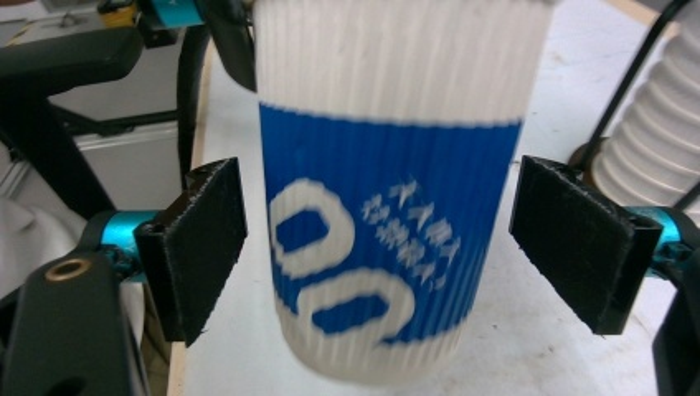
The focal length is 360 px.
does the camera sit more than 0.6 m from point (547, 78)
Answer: no
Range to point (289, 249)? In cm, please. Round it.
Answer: 10 cm or so.
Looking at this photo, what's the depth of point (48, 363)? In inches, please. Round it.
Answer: Roughly 2 in from the viewpoint.
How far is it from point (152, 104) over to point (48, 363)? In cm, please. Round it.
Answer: Best guess: 173 cm.
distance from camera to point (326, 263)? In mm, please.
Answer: Somewhere near 94 mm.
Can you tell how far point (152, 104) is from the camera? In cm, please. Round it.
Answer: Roughly 152 cm from the viewpoint.
